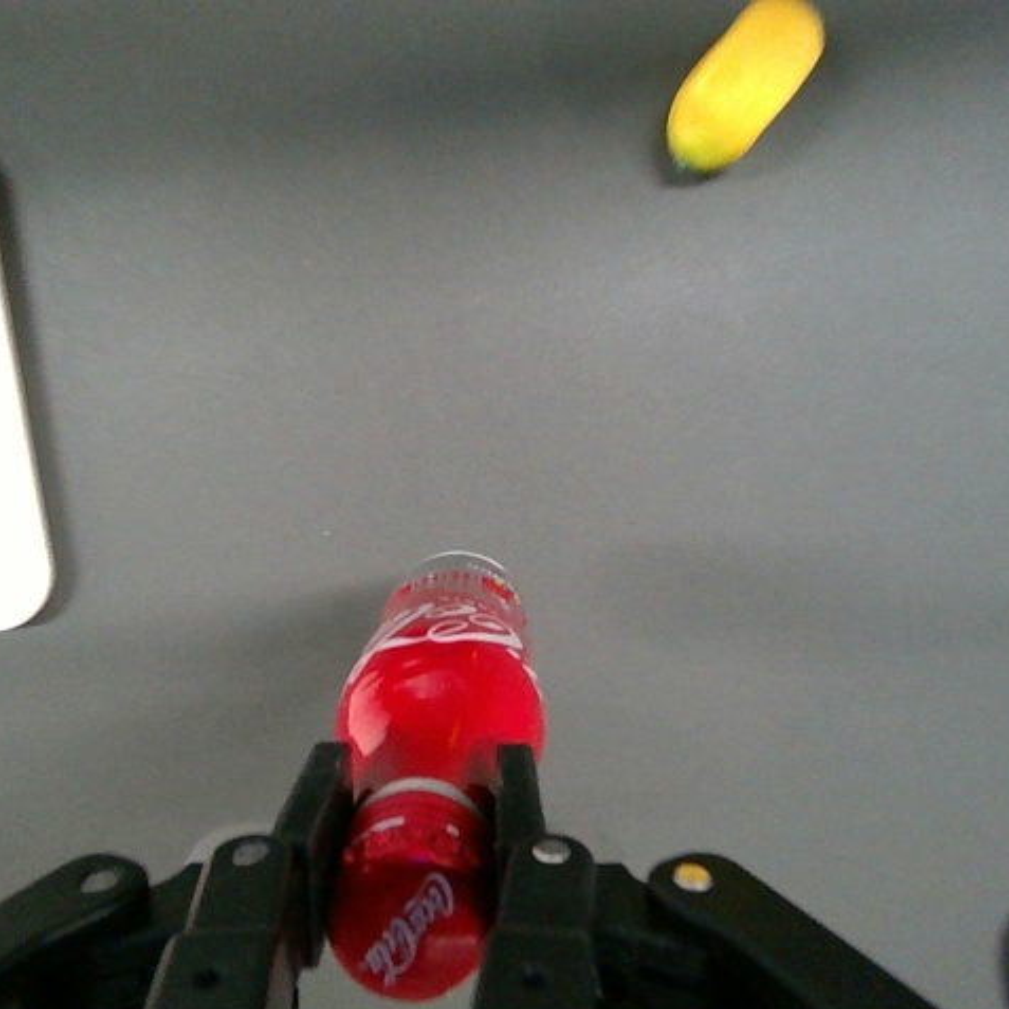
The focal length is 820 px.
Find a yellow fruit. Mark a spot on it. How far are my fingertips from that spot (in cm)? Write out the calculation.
Where the fingertips would meet: at (411, 789), depth ≈ 15.5 cm
Yellow fruit: at (743, 81), depth ≈ 37.2 cm
Ahead = object depth - fingertip depth = 37.2 - 15.5 = 21.7 cm
Right of the fingertips ≈ 13.9 cm
Down from the fingertips ≈ -25.0 cm
Total distance = sqrt(ahead^2 + right^2 + down^2) = sqrt(21.7^2 + 13.9^2 + (-25.0)^2) = 35.9 cm
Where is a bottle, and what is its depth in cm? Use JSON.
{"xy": [434, 741], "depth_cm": 15.4}
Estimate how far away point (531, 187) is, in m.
0.420
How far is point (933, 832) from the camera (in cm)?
46.6
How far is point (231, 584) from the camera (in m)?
0.452
